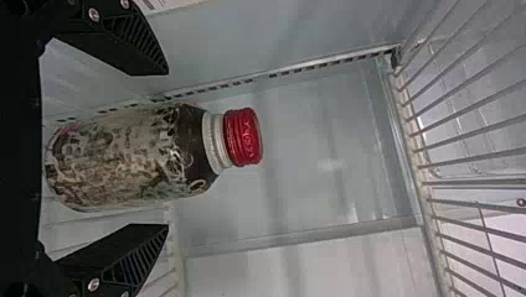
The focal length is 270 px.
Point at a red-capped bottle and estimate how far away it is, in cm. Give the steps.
Location: (142, 156)
Opposite edges: (145, 107), (161, 200)
Size in pixels = sqrt((161 - 145)**2 + (200 - 107)**2) = 94 px
True size ~ 5.8 cm
Distance from the camera = focal length * true size / size in pixels = 270 * 5.8 / 94 = 16.7 cm
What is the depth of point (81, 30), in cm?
11.5
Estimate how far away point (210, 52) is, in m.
0.242
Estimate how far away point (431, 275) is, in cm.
26.8
